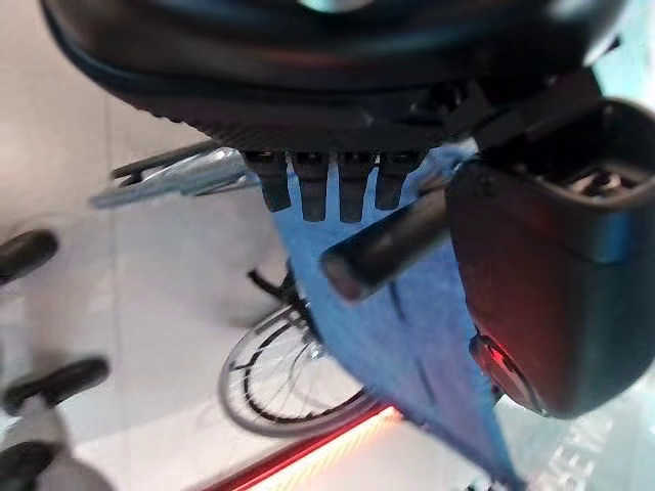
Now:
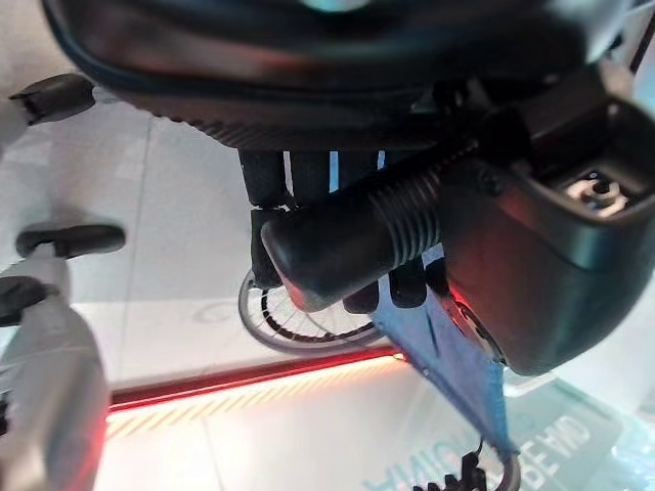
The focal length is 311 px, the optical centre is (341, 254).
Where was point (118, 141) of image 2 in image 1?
[87, 278]
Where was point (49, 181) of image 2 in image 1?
[26, 334]
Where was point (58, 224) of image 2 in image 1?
[42, 372]
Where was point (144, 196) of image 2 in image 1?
[121, 321]
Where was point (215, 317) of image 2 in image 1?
[214, 419]
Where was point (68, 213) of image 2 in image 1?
[49, 359]
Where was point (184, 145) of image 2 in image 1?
[151, 263]
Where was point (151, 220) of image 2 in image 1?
[132, 341]
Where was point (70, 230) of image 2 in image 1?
[54, 375]
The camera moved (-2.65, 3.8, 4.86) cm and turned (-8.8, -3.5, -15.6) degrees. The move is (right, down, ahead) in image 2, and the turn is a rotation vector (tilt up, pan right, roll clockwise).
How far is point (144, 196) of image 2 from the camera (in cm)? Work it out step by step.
Match in image 1: (121, 321)
Lens distortion: small
With the camera's turn undone = (121, 321) rotated by (8.8, 3.5, 15.6) degrees = (146, 215)
Parallax in y = 215 - 196 = 19 px
Pixels from centre = 215 - 254 = -39 px
Depth = (focal length × move down - pixels from centre × move ahead) / parallax = (311 × 3.8 - (-39) × 4.86) / 19 = (1181.8 - (-189.54)) / 19 = 1371.34 / 19 = 72.2 cm
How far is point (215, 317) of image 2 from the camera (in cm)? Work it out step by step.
Match in image 1: (214, 419)
Lens distortion: small
With the camera's turn undone = (214, 419) rotated by (8.8, 3.5, 15.6) degrees = (212, 326)
Parallax in y = 326 - 317 = 9 px, too small to triangulate
Depth by eye ≈ 96.9 cm
